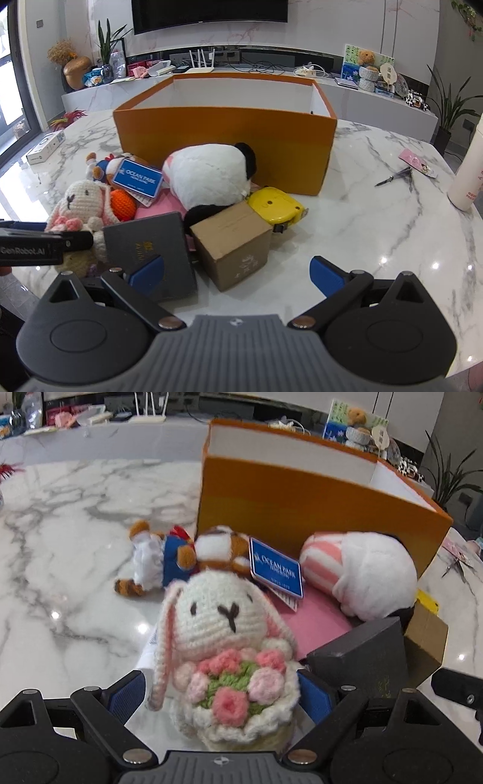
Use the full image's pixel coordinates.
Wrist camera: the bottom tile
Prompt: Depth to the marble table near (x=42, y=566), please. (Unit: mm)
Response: About 247 mm.

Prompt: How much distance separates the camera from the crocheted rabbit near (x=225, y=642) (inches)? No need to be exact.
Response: Roughly 5 in.

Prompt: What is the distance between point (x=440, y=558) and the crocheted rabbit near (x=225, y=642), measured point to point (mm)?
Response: Roughly 511 mm in a straight line.

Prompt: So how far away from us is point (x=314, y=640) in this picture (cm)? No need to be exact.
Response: I'd estimate 21 cm.

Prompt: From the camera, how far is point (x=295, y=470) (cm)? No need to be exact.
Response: 23 cm.

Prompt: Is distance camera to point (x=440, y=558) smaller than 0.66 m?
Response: yes

